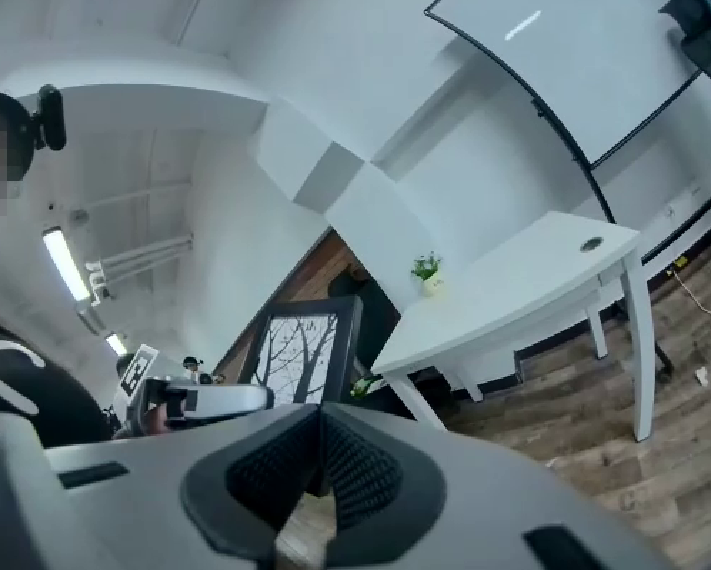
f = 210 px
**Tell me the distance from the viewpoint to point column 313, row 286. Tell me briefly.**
Point column 313, row 286 has a depth from the camera of 1.81 m.

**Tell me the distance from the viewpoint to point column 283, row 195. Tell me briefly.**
Point column 283, row 195 has a depth from the camera of 1.45 m.

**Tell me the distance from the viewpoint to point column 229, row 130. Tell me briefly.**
Point column 229, row 130 has a depth from the camera of 0.97 m.

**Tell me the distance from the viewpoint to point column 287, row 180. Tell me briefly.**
Point column 287, row 180 has a depth from the camera of 1.12 m.

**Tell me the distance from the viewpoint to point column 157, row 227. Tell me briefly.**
Point column 157, row 227 has a depth from the camera of 2.05 m.

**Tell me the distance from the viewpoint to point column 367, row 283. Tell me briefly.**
Point column 367, row 283 has a depth from the camera of 1.33 m.

